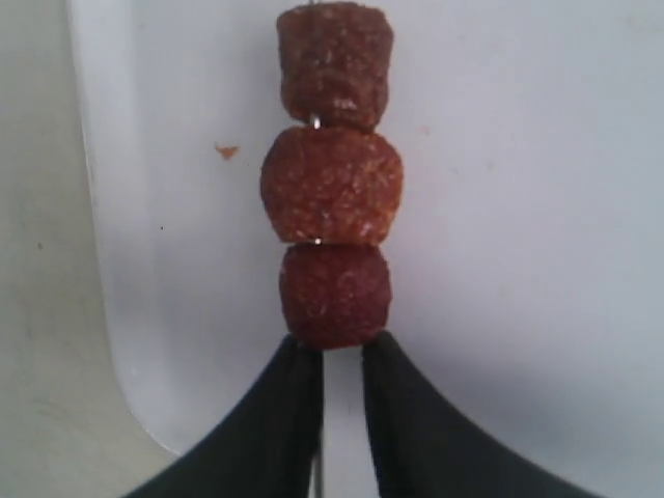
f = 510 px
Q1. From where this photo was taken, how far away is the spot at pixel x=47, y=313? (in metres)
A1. 0.221

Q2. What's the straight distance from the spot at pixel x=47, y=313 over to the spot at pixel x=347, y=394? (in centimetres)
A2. 14.9

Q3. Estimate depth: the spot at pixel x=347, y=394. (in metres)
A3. 0.141

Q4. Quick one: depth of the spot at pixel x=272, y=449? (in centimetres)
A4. 7.2

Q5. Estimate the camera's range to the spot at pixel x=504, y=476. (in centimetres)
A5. 6.3

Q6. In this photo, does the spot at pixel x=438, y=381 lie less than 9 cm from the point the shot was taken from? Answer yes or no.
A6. no

